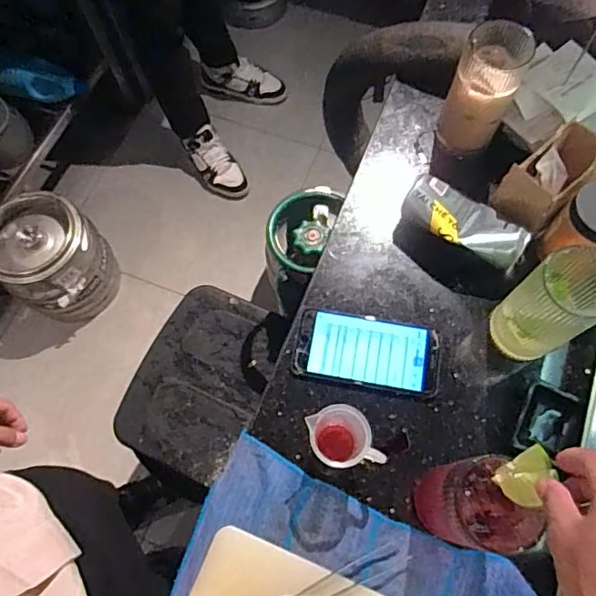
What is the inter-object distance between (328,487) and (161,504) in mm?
786

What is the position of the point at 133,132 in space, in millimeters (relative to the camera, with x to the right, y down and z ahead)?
(-497, -500, 1571)

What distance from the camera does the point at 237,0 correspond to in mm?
1537

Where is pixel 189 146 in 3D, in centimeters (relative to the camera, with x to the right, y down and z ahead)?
(-29.8, -41.5, 142.2)

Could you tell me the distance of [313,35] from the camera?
155.5cm

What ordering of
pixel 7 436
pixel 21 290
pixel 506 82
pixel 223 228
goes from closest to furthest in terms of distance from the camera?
pixel 506 82
pixel 7 436
pixel 21 290
pixel 223 228

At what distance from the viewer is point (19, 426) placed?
63.5 centimetres

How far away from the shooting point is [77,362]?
1.330 metres

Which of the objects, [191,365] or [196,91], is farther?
[196,91]

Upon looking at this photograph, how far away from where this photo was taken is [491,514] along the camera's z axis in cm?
37.9

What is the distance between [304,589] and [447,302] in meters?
0.320

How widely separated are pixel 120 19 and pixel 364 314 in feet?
4.147

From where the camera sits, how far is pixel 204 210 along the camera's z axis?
148.1 cm

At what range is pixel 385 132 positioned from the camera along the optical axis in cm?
65.4

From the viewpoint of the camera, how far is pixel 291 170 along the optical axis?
152.8cm

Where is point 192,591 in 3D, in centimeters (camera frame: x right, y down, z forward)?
(-9.5, 26.5, 46.9)

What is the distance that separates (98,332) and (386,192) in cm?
98.8

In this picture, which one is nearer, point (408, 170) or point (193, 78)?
point (408, 170)

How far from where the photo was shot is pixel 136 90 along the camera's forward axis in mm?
1531

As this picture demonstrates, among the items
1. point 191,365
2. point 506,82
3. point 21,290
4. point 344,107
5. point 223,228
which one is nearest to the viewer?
point 506,82

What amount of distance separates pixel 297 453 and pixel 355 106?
55.5cm

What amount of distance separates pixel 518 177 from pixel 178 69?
4.109 ft

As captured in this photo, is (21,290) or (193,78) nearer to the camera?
(21,290)
